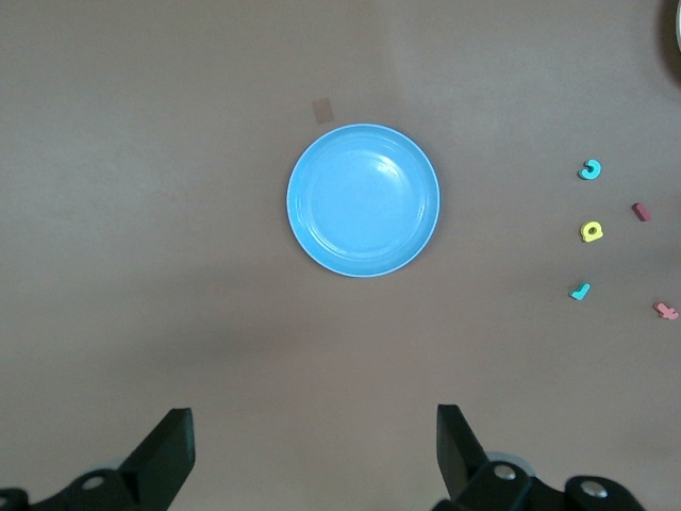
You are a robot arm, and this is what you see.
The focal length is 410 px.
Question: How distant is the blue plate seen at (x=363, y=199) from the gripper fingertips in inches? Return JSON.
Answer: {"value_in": 16.2}

